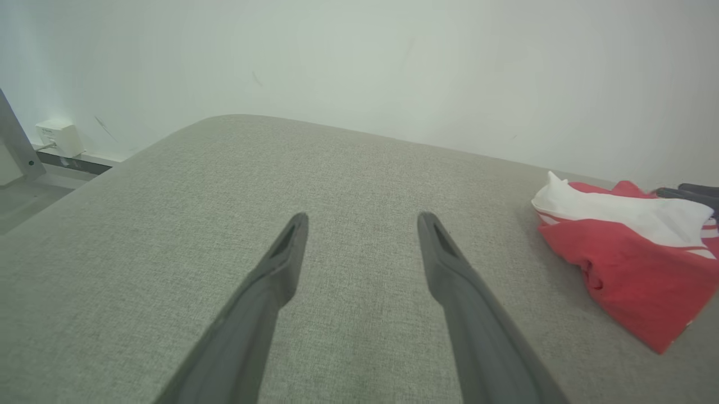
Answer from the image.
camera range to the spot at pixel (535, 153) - 59 cm
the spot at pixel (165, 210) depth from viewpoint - 24 cm
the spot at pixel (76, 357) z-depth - 14 cm
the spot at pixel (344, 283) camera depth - 19 cm
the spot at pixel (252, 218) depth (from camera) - 23 cm
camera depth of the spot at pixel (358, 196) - 27 cm
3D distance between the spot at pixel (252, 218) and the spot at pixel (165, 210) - 8 cm
